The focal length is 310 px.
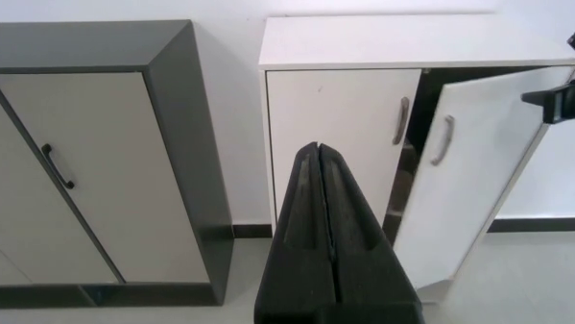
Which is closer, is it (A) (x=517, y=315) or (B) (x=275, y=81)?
(B) (x=275, y=81)

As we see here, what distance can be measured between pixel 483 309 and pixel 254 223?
0.77 meters

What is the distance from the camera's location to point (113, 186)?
2.157ft

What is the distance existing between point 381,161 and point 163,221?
0.49m

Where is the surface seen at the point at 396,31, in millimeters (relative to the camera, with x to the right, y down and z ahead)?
(208, -248, 614)

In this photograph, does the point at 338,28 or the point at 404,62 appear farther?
the point at 338,28

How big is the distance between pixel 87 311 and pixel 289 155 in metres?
0.86

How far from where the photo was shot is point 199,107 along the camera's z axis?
0.76 metres

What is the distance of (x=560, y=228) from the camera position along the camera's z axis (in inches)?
45.42

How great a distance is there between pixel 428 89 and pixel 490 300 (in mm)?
817

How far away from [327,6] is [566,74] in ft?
1.48

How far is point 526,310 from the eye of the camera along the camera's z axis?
3.161 feet

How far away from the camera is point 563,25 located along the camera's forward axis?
745mm

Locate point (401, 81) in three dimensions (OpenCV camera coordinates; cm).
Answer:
(18.1, -12.8, 51.2)

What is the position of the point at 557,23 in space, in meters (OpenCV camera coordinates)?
(0.622, -0.318, 0.741)

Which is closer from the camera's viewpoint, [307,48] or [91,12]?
[307,48]

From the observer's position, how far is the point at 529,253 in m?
1.08

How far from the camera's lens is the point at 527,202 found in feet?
3.70

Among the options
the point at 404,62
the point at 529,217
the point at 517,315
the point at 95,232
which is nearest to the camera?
the point at 404,62

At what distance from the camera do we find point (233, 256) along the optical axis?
1102mm

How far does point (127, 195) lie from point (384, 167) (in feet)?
1.73

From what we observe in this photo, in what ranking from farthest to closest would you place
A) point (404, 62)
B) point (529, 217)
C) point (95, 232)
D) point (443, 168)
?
point (529, 217) → point (95, 232) → point (443, 168) → point (404, 62)

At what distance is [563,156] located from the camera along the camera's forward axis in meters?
0.99
